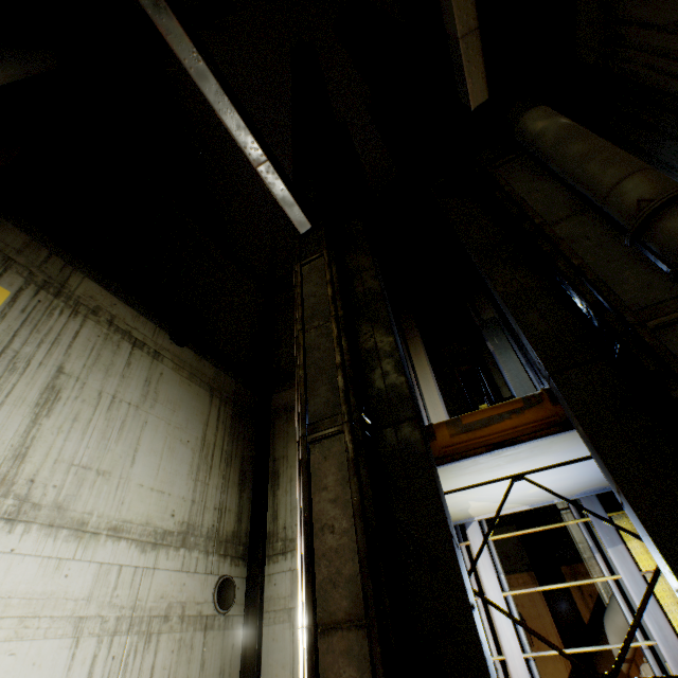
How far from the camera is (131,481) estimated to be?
7.77 m

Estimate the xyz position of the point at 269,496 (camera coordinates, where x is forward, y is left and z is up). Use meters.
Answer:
(11.07, 2.27, -5.14)

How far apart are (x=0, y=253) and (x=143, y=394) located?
13.8 feet

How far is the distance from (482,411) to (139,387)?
857 centimetres

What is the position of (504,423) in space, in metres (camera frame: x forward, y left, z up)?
(3.43, -1.68, -0.85)

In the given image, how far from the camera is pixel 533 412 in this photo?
11.0 feet

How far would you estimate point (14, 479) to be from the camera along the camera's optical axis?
5930mm

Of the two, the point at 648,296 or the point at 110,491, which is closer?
the point at 648,296

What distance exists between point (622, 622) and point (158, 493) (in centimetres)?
963

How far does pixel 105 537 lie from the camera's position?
22.5 ft

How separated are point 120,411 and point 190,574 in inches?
169

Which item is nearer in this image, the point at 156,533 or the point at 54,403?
the point at 54,403

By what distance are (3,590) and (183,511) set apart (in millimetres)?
3630

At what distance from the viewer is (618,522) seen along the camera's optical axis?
4766 millimetres

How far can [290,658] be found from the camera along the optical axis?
8242mm

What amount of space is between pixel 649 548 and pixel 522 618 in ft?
20.7

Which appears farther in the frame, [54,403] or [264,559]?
[264,559]

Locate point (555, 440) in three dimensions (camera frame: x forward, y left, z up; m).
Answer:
(3.40, -2.17, -1.01)

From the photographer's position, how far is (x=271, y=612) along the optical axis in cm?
903

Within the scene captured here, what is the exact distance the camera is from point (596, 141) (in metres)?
3.58

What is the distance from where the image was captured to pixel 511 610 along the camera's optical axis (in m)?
4.87

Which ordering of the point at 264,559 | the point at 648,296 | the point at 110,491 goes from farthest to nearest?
the point at 264,559 → the point at 110,491 → the point at 648,296

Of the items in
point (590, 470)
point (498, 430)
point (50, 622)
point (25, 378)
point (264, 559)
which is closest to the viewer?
point (498, 430)
